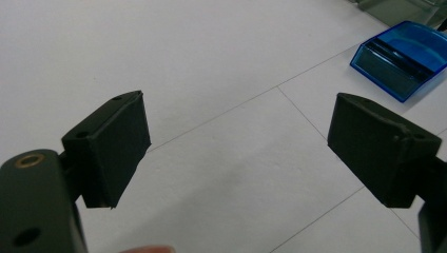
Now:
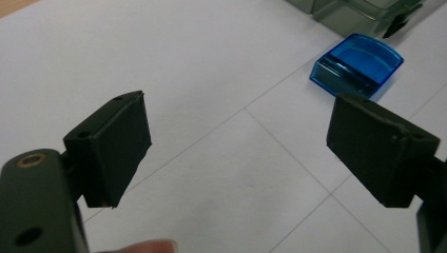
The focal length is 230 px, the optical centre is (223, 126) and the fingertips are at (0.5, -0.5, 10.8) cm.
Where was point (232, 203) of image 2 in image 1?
[255, 180]
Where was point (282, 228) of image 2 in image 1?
[307, 213]
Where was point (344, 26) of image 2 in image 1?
[393, 17]
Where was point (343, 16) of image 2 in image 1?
[392, 7]
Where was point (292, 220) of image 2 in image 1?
[321, 206]
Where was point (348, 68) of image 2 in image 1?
[399, 54]
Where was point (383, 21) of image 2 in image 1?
[442, 8]
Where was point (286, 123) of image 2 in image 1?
[321, 106]
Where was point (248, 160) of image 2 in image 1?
[276, 138]
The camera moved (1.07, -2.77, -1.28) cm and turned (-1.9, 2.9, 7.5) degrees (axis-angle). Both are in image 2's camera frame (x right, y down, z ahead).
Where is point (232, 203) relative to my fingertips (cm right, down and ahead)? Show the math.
Same point in image 1: (255, 180)
Lens distortion: small
Corrected for the turn = (255, 180) rotated by (1.9, -2.9, -7.5) degrees = (249, 168)
Disparity in y = 168 - 203 = -35 px
Pixels from centre = 168 - 126 = 42 px
Depth = (focal length · move down - pixels from centre · move ahead) / disparity = (230 · (-2.77) - 42 · (-1.28)) / (-35) = (-637.1 - (-53.76)) / (-35) = -583.34 / (-35) = 16.7 cm
Right of the camera = (x - centre x) · depth / focal length = (232 - 223) · 16.7 / 230 = 0.7 cm
Down from the camera = (y - centre y) · depth / focal length = (203 - 126) · 16.7 / 230 = 5.6 cm
From the fingertips = (right, down, depth) - fingertips = (0.7, 5.6, 16.7) - (0.5, -0.5, 10.8) = (0.2, 6.1, 5.9) cm
Between the fingers? no
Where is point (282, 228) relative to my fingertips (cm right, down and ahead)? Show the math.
Same point in image 1: (307, 213)
Lens distortion: small
Corrected for the turn = (307, 213) rotated by (1.9, -2.9, -7.5) degrees = (303, 192)
Disparity in y = 192 - 228 = -36 px
Pixels from centre = 192 - 126 = 66 px
Depth = (focal length · move down - pixels from centre · move ahead) / disparity = (230 · (-2.77) - 66 · (-1.28)) / (-36) = (-637.1 - (-84.48)) / (-36) = -552.62 / (-36) = 15.4 cm
Right of the camera = (x - centre x) · depth / focal length = (282 - 223) · 15.4 / 230 = 4.0 cm
Down from the camera = (y - centre y) · depth / focal length = (228 - 126) · 15.4 / 230 = 6.8 cm
From the fingertips = (right, down, depth) - fingertips = (4.0, 6.8, 15.4) - (0.5, -0.5, 10.8) = (3.5, 7.3, 4.6) cm
Between the fingers? no
